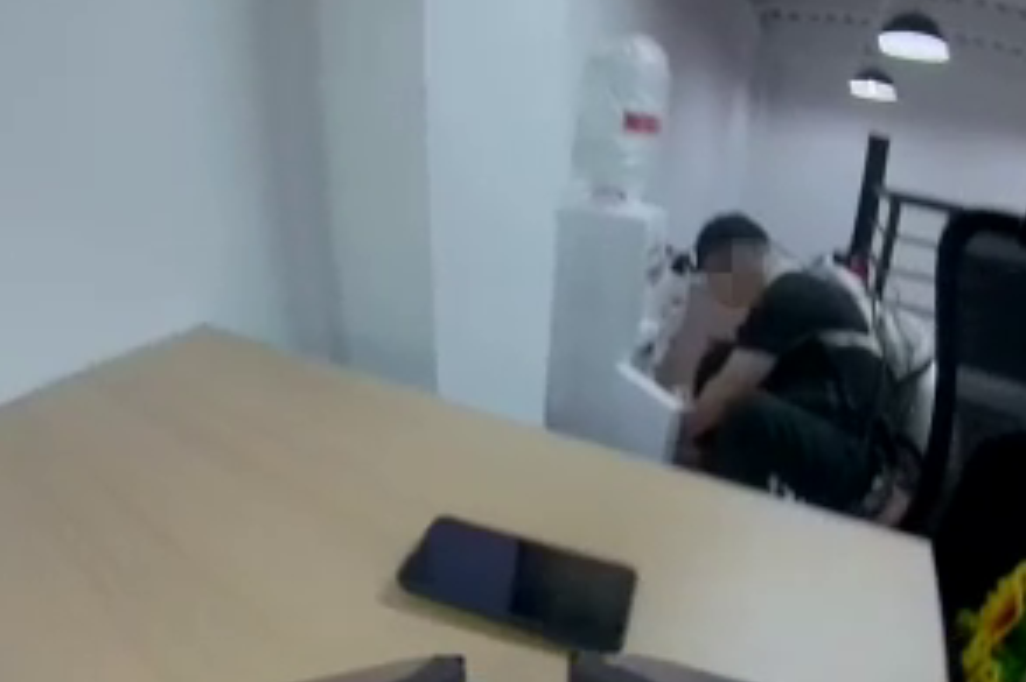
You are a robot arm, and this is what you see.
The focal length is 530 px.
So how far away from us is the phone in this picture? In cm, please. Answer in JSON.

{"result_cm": 33.3}

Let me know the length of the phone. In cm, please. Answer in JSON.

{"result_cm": 15.1}

